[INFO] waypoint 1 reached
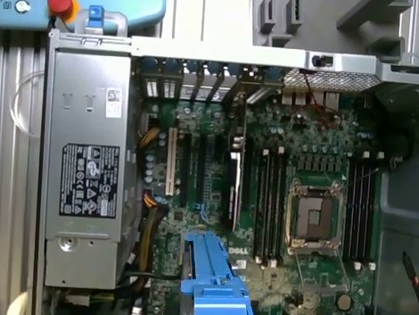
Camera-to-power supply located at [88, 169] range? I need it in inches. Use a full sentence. The power supply located at [88, 169] sits 12.0 in from the camera.
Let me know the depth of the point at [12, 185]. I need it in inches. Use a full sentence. The camera is separated from the point at [12, 185] by 17.9 in.
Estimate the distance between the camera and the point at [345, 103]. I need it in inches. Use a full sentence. The distance between the lens and the point at [345, 103] is 19.3 in.
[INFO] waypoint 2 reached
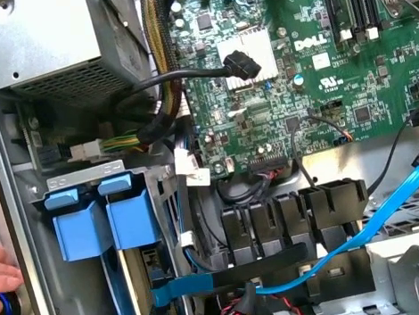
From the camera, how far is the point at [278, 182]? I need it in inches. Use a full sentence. The z-distance from the camera to the point at [278, 182] is 13.1 in.
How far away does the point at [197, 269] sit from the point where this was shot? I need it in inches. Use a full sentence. By my estimate, the point at [197, 269] is 9.3 in from the camera.
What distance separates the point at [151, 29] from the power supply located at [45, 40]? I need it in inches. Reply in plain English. Straight-line distance, the point at [151, 29] to the power supply located at [45, 40]: 3.2 in.
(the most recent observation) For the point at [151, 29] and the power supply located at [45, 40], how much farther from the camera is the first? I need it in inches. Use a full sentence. The range offset of the point at [151, 29] beyond the power supply located at [45, 40] is 2.5 in.
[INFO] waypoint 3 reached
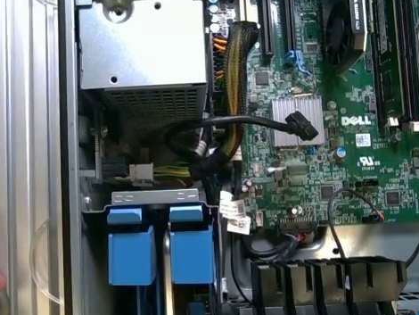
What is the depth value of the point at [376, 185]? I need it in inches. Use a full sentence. From the lens, the point at [376, 185] is about 12.6 in away.
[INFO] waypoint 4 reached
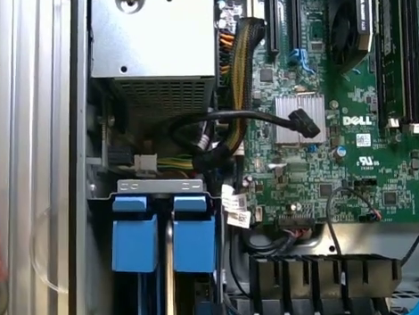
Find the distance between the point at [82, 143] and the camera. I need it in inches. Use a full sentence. The camera sees the point at [82, 143] at a depth of 6.6 in.
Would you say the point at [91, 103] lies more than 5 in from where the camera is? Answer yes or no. Yes.
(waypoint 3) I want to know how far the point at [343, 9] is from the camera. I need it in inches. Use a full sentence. The photo places the point at [343, 9] at a depth of 11.1 in.
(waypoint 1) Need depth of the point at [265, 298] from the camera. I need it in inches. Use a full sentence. Along the camera's viewing axis, the point at [265, 298] is 18.5 in out.
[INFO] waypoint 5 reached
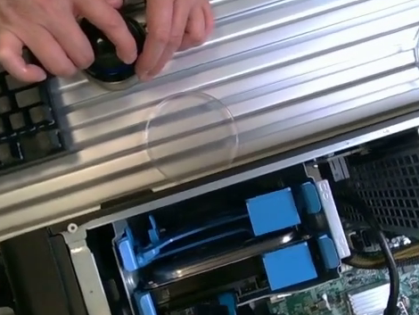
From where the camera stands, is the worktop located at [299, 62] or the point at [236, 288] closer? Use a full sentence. From the camera's viewpoint, the closer of the worktop located at [299, 62] and the point at [236, 288] is the point at [236, 288].
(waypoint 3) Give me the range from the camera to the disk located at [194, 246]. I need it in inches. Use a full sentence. The photo places the disk located at [194, 246] at a depth of 6.9 in.
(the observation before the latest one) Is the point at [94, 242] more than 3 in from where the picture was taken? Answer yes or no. Yes.
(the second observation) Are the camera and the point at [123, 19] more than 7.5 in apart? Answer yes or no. Yes.
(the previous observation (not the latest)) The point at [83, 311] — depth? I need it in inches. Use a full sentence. The camera depth at the point at [83, 311] is 6.2 in.
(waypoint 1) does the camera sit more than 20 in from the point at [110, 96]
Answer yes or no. No.
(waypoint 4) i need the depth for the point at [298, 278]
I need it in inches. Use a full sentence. Relative to the camera, the point at [298, 278] sits at a depth of 9.5 in.
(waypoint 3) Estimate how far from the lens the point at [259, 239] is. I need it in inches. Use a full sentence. The distance between the lens and the point at [259, 239] is 12.6 in.
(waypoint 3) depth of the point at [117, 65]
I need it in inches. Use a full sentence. The point at [117, 65] appears at a camera distance of 6.9 in.
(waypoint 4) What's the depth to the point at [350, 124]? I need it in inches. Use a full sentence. Seen from the camera, the point at [350, 124] lies at a depth of 13.3 in.
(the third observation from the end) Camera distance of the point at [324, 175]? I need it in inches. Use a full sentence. The camera sees the point at [324, 175] at a depth of 12.8 in.
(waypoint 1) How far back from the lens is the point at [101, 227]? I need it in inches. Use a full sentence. The range from the camera to the point at [101, 227] is 12.0 in.
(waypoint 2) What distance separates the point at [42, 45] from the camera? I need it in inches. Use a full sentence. The point at [42, 45] sits 6.9 in from the camera.
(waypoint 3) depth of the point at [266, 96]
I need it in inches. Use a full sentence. From where the picture was taken, the point at [266, 96] is about 13.1 in away.
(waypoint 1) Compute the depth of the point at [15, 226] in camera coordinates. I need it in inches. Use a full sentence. Relative to the camera, the point at [15, 226] sits at a depth of 17.9 in.
